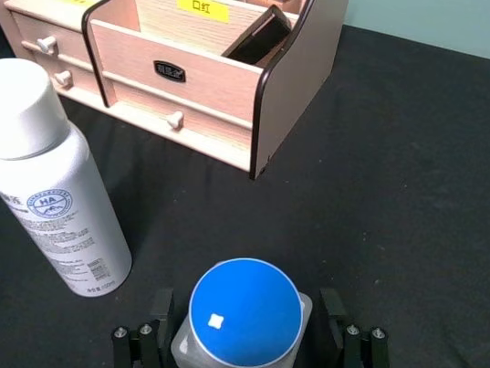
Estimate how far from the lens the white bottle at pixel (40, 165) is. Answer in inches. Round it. 6
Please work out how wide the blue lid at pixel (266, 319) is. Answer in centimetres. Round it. 5
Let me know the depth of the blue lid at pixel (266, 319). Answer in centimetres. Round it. 15
